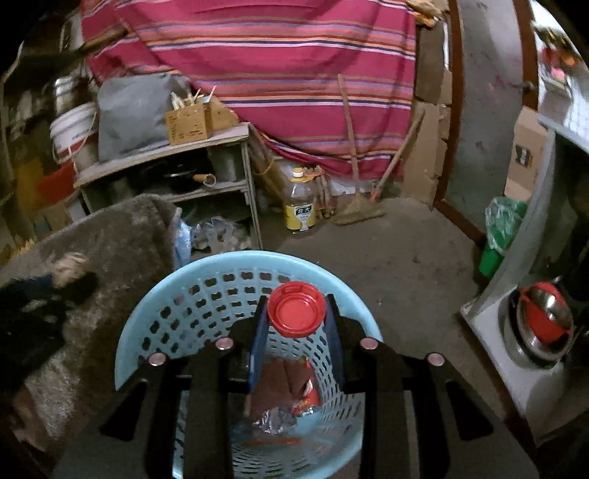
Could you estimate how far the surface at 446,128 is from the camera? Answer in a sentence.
The estimated depth of the surface at 446,128 from the camera is 1.036 meters.
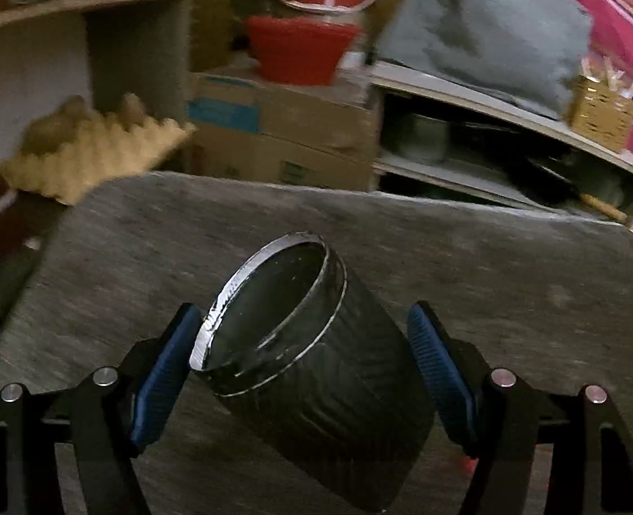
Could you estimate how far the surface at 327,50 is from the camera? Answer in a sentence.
The estimated depth of the surface at 327,50 from the camera is 0.579 meters.
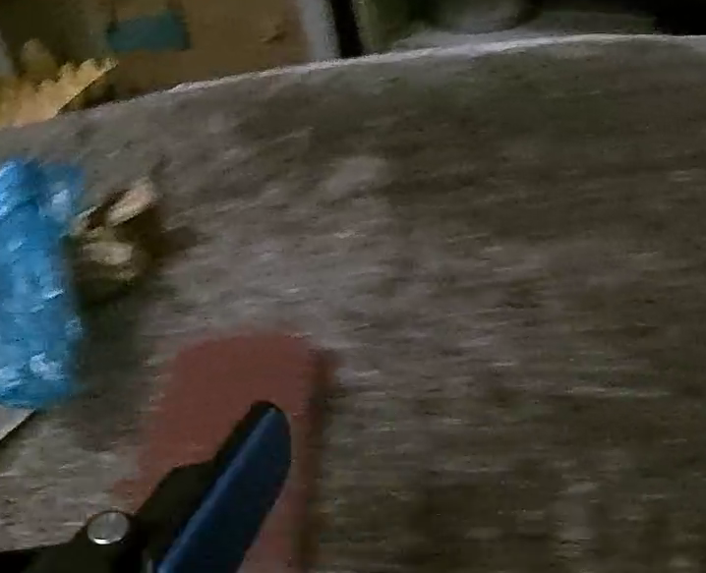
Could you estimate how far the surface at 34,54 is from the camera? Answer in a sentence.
The estimated depth of the surface at 34,54 from the camera is 0.736 meters.
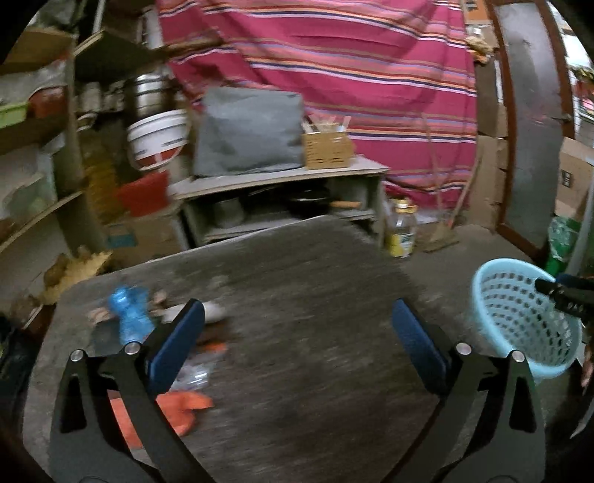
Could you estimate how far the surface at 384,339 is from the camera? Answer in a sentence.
The estimated depth of the surface at 384,339 from the camera is 0.235 meters.
